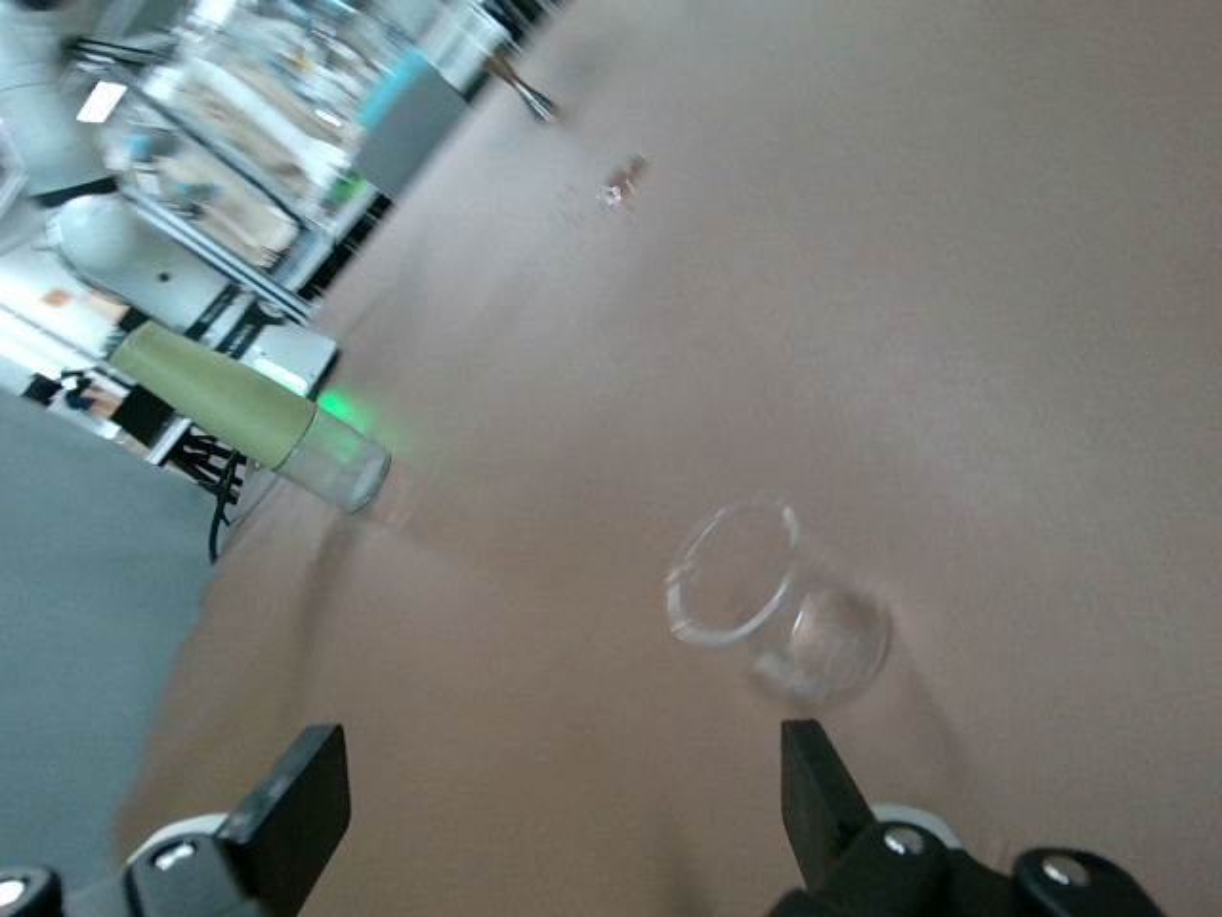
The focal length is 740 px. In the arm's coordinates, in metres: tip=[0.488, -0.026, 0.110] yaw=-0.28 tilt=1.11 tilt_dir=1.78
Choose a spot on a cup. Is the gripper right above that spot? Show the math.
Cup: pixel (757, 593)
Spot straight below the gripper: (829, 845)
Gap right in the image ≈ -0.009 m
Gap up in the image ≈ 0.097 m
Image right, in the arm's axes = (cos(yaw), sin(yaw)) = (cos(-0.28), sin(-0.28)) = (0.961, -0.276)
Image up, in the arm's axes = (-sin(yaw), cos(yaw)) = (0.276, 0.961)
Move = gap right * image right + gap up * image up = -0.009 * (0.961, -0.276) + 0.097 * (0.276, 0.961) = (0.018, 0.096) m
Target = tip + move = (0.488, -0.026) + (0.018, 0.096) = (0.506, 0.070) m
Distance to move = sqrt(0.018^2 + 0.096^2) = 0.098 m
Lined up (within 0.02 m)? 0.098 >= 0.02, so no
